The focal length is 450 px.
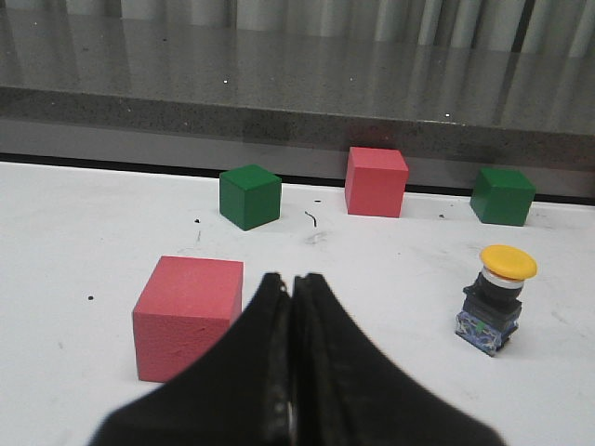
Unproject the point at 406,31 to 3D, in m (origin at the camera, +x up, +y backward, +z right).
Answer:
(0.425, -1.137, 0.269)

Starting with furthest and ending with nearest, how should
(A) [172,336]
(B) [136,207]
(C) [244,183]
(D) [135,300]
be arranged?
(B) [136,207]
(C) [244,183]
(D) [135,300]
(A) [172,336]

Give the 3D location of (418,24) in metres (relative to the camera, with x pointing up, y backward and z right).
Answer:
(0.433, -1.119, 0.294)

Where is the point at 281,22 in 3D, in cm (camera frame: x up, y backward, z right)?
(44.1, -112.4, -4.2)

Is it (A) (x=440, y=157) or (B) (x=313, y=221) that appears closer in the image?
(B) (x=313, y=221)

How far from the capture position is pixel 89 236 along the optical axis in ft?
1.46

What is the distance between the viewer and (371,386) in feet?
0.23

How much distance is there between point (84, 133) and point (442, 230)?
443mm

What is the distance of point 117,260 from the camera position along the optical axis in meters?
0.41

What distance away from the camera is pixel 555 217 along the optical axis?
553 mm

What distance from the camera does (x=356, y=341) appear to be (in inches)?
3.38

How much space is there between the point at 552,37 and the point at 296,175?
90.0 centimetres

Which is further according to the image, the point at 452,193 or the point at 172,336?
the point at 452,193

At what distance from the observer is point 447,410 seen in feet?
0.21

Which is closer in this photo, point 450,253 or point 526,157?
point 450,253

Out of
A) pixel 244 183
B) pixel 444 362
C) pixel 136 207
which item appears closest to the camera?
pixel 444 362

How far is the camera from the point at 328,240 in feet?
1.55

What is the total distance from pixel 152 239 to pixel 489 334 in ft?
1.02

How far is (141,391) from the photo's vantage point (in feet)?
0.96

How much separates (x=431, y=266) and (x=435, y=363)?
128mm

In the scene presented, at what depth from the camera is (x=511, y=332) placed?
34.6 centimetres

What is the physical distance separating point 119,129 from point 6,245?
0.643 feet

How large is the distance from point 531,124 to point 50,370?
55.5cm
